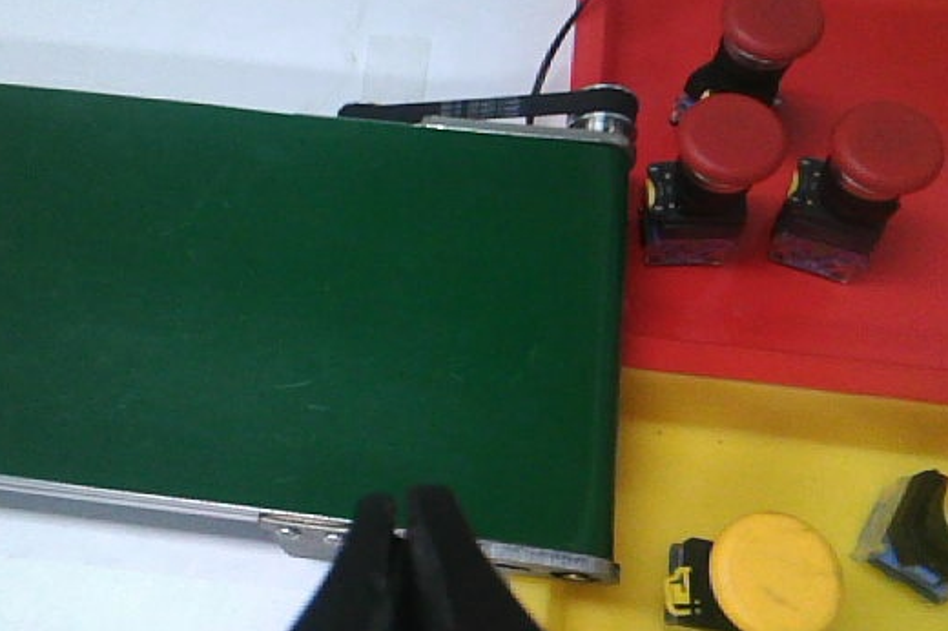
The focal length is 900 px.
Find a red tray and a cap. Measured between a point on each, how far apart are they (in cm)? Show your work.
Red tray: pixel (899, 331), depth ~ 37.0 cm
Cap: pixel (773, 568), depth ~ 26.4 cm
Offset across the image ~ 11.7 cm
Depth offset = 37.0 - 26.4 = 10.6 cm
Distance = sqrt(offset across the image**2 + depth offset**2) = sqrt(11.7**2 + 10.6**2) = 15.8 cm
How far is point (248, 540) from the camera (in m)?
0.35
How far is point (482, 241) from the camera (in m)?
0.32
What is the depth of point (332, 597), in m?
0.09
